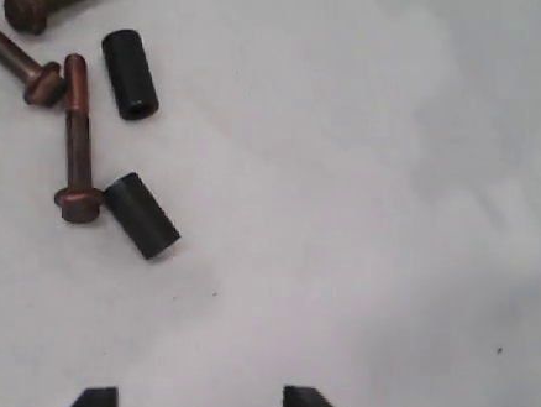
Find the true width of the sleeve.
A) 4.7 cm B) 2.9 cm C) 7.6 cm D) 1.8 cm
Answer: D)
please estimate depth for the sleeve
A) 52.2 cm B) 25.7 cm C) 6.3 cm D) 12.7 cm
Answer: B)
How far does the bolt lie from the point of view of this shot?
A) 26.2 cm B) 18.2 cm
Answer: A)
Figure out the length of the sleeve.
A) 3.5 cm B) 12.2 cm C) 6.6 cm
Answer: A)
